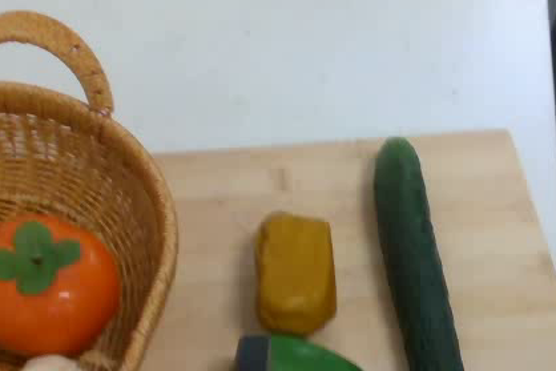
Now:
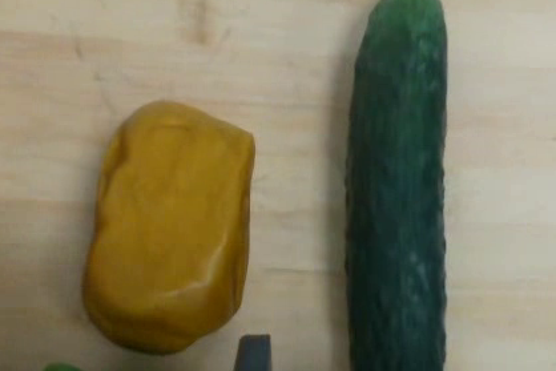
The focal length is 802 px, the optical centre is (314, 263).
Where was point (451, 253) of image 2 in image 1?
[448, 274]
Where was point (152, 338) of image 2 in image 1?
[298, 323]
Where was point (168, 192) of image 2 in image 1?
[292, 250]
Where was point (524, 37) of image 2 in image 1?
[463, 162]
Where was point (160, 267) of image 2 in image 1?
[296, 285]
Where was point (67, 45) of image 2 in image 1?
[212, 201]
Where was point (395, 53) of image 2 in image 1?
[394, 173]
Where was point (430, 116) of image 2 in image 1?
[420, 200]
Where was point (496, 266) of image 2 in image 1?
[474, 279]
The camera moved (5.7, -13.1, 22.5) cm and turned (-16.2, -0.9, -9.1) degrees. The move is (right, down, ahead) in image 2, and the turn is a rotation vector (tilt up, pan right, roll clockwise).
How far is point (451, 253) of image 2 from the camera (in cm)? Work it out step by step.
Match in image 1: (448, 274)
Lens distortion: small
With the camera's turn undone = (448, 274) rotated by (16.2, 0.9, 9.1) degrees = (481, 66)
Parallax in y = 66 − 253 = -187 px
Pixels from centre = 66 − 263 = -197 px
Depth = (focal length × move down − pixels from centre × move ahead) ÷ parallax = (802 × (-13.1) − (-197) × 22.5) ÷ (-187) = (-10506.2 − (-4432.5)) ÷ (-187) = -6073.7 ÷ (-187) = 32.5 cm
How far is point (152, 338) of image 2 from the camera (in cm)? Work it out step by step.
Match in image 1: (298, 323)
Lens distortion: small
With the camera's turn undone = (298, 323) rotated by (16.2, 0.9, 9.1) degrees = (319, 92)
Parallax in y = 92 − 338 = -246 px
Pixels from centre = 92 − 263 = -171 px
Depth = (focal length × move down − pixels from centre × move ahead) ÷ parallax = (802 × (-13.1) − (-171) × 22.5) ÷ (-246) = (-10506.2 − (-3847.5)) ÷ (-246) = -6658.7 ÷ (-246) = 27.1 cm
